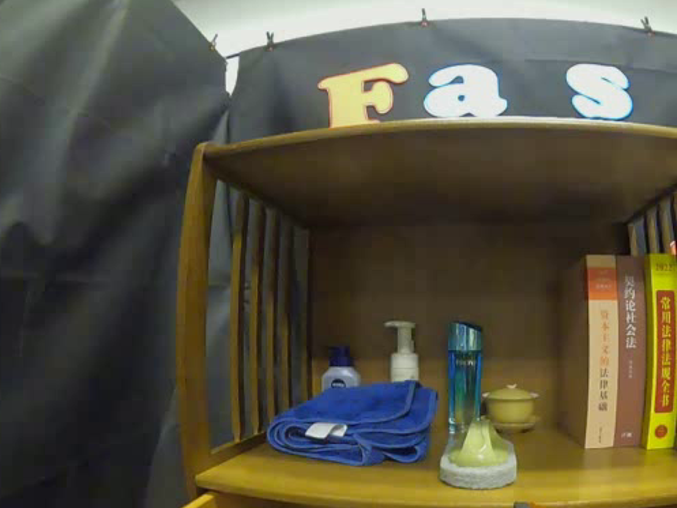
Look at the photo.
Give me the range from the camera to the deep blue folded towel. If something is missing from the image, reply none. 19.4 in
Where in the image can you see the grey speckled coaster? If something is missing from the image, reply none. (478, 473)
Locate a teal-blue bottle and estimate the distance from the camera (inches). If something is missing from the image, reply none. (463, 375), 25.2 in
